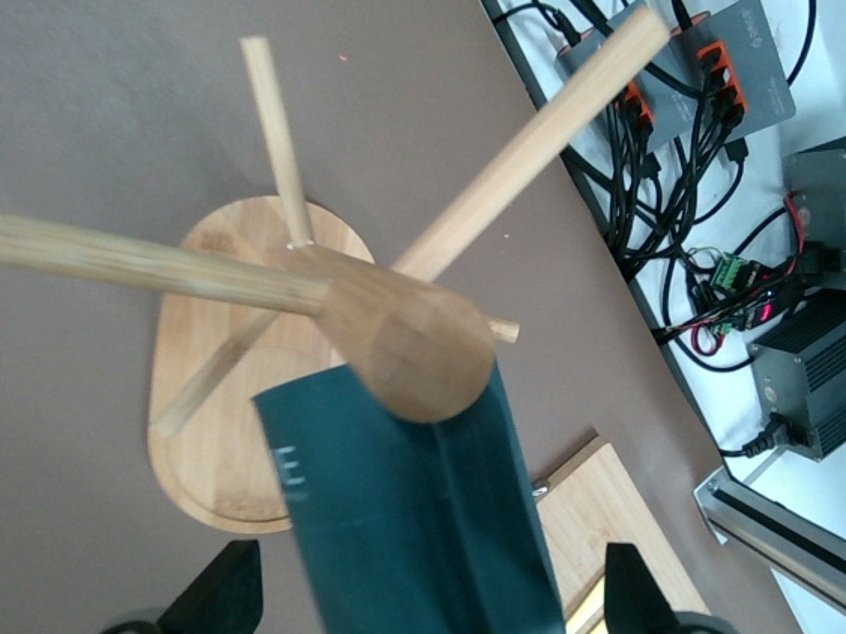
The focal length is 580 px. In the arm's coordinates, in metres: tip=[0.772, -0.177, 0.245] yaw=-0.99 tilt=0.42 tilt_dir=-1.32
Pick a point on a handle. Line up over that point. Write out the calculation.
Handle: pixel (639, 38)
Where the gripper would land: (432, 576)
Error right in the image ~ 0.037 m
Error up in the image ~ 0.133 m
Image right, in the arm's axes = (cos(yaw), sin(yaw)) = (cos(-0.99), sin(-0.99)) = (0.549, -0.836)
Image up, in the arm's axes = (-sin(yaw), cos(yaw)) = (0.836, 0.549)
Move = error right * image right + error up * image up = 0.037 * (0.549, -0.836) + 0.133 * (0.836, 0.549) = (0.132, 0.042) m
Target = tip + move = (0.772, -0.177) + (0.132, 0.042) = (0.904, -0.135) m
Length of the move = sqrt(0.132**2 + 0.042**2) = 0.139 m
Lined up to begin with (within 0.02 m)? 0.139 >= 0.02, so no
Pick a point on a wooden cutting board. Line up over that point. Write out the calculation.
Wooden cutting board: pixel (592, 508)
Where the gripper would land: (432, 576)
Error right in the image ~ 0.219 m
Error up in the image ~ -0.134 m (as if seen from straight overhead; perspective puts the point's pixel above the landing spot)
Image right, in the arm's axes = (cos(yaw), sin(yaw)) = (cos(-0.99), sin(-0.99)) = (0.549, -0.836)
Image up, in the arm's axes = (-sin(yaw), cos(yaw)) = (0.836, 0.549)
Move = error right * image right + error up * image up = 0.219 * (0.549, -0.836) + (-0.134) * (0.836, 0.549) = (0.008, -0.257) m
Target = tip + move = (0.772, -0.177) + (0.008, -0.257) = (0.780, -0.434) m
Length of the move = sqrt(0.008**2 + (-0.257)**2) = 0.257 m
Lined up to begin with (within 0.02 m)? 0.257 >= 0.02, so no
